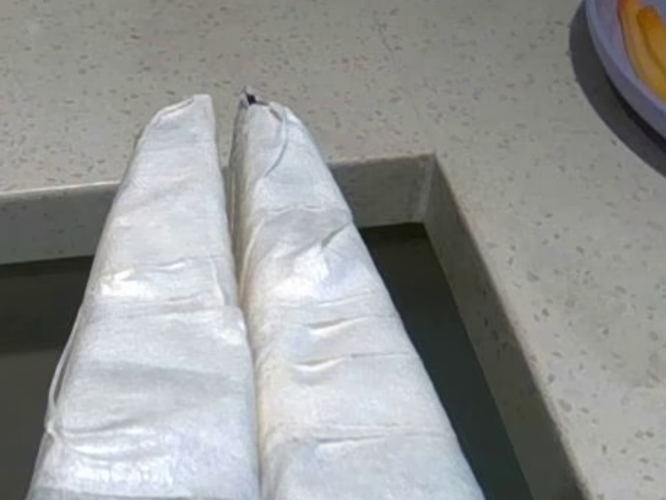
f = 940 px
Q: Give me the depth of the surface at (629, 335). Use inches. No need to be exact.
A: The depth is 12 inches.
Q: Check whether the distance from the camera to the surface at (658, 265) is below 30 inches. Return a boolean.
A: true
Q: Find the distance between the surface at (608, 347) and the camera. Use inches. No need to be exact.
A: I'd say 12 inches.
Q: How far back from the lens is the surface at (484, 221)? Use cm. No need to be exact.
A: It's roughly 34 centimeters from the lens.
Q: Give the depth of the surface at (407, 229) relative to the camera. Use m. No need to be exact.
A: Around 0.38 meters.
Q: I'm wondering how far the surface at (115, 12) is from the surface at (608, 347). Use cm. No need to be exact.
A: They're about 24 centimeters apart.
